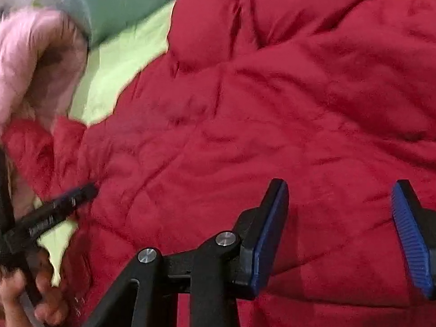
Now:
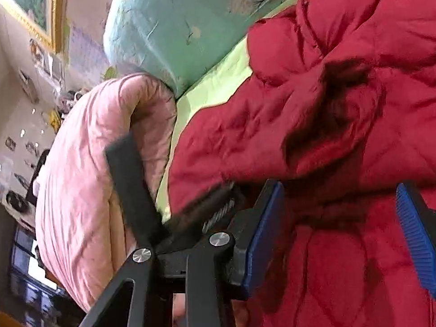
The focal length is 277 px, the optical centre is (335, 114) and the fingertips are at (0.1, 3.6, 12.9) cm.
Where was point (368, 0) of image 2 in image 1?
[338, 3]
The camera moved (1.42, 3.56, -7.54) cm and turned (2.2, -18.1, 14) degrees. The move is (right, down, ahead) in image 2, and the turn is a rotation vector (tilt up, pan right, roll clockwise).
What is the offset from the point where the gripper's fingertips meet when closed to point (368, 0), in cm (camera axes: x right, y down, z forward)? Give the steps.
Match in image 1: (338, 3)
Lens distortion: too large to triangulate
Depth by eye ≈ 29.9 cm
Right of the camera ≈ 3.7 cm
Down from the camera ≈ -13.1 cm
Offset = (right, down, depth) - fingertips = (3.7, -13.1, 29.9) - (0.1, 3.6, 12.9) = (3.6, -16.7, 17.0) cm
Is that point where the fingertips would close? no
